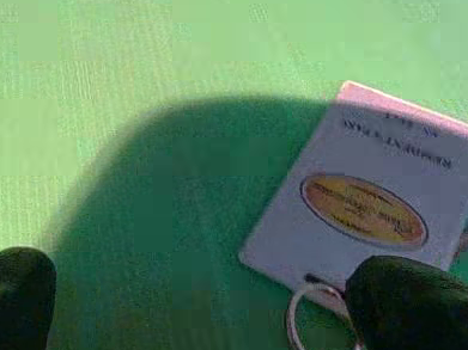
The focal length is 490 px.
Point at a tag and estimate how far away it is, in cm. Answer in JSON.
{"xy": [383, 182], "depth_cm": 14.4}
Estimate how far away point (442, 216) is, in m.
0.14
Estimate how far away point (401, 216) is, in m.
0.14
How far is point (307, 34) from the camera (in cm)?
17.9
